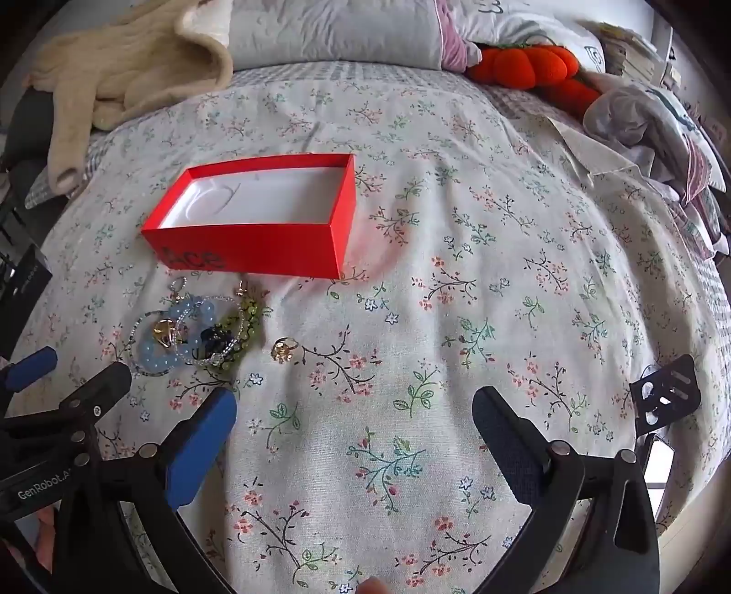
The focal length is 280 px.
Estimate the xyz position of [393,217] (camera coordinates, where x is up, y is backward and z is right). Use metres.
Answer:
(0.086, -0.253, 0.034)

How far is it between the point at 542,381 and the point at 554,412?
1.05 inches

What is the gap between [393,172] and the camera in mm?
287

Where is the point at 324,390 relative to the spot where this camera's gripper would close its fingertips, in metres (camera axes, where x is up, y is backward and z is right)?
(-0.016, -0.044, -0.022)

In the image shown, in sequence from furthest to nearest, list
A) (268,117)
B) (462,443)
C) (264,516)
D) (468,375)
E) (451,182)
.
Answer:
(268,117)
(451,182)
(468,375)
(462,443)
(264,516)

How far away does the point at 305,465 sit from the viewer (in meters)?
0.14

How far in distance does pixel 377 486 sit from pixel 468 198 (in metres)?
0.28

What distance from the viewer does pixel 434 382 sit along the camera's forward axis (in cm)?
18.0

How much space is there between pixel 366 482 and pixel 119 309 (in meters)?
0.28

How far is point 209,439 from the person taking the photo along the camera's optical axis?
3.15 inches

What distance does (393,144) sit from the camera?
330 millimetres

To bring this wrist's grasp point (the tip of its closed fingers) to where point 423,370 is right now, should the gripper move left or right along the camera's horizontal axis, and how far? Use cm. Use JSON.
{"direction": "right", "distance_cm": 4.4}

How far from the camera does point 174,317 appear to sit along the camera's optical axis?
20.7 centimetres

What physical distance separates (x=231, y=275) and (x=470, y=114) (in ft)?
1.46

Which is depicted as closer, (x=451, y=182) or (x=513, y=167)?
(x=451, y=182)

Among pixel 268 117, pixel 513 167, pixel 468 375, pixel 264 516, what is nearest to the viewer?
pixel 264 516

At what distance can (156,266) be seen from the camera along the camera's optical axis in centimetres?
23.4

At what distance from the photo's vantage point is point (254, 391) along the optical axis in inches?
6.66

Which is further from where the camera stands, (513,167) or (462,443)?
(513,167)

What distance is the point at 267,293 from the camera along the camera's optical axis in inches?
8.07

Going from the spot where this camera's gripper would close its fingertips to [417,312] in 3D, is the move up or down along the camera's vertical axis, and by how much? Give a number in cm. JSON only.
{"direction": "up", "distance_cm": 3.4}

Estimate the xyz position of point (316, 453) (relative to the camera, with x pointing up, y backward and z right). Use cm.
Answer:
(-8.5, -15.0, -2.4)

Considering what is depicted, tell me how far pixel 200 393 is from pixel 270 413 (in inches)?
2.42

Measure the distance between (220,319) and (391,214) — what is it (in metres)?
0.18

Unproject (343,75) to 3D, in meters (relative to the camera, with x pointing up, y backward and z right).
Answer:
(0.477, -0.426, -0.029)

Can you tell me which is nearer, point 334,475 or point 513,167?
point 334,475

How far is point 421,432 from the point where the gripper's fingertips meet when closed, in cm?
6.3
